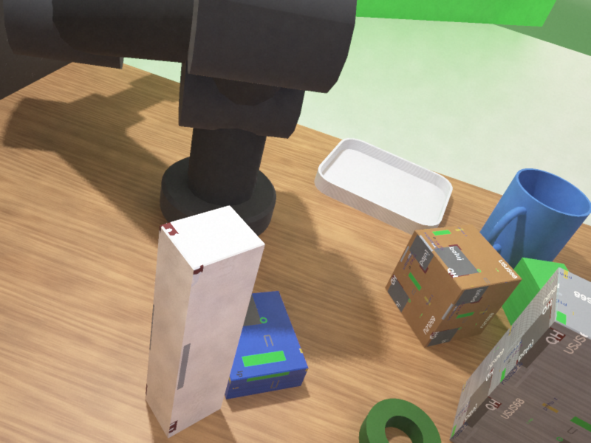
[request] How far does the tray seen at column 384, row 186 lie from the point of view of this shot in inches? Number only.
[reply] 27.5
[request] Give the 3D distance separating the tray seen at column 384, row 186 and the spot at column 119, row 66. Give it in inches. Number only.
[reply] 14.7
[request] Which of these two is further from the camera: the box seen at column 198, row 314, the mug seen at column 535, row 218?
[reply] mug
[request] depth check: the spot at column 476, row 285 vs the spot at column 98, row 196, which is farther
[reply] spot at column 98, row 196
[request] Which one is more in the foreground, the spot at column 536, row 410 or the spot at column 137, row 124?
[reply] spot at column 536, row 410
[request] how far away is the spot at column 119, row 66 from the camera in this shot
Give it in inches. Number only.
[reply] 21.6
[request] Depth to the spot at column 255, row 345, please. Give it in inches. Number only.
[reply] 16.3
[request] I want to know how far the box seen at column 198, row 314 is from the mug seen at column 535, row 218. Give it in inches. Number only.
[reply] 17.1
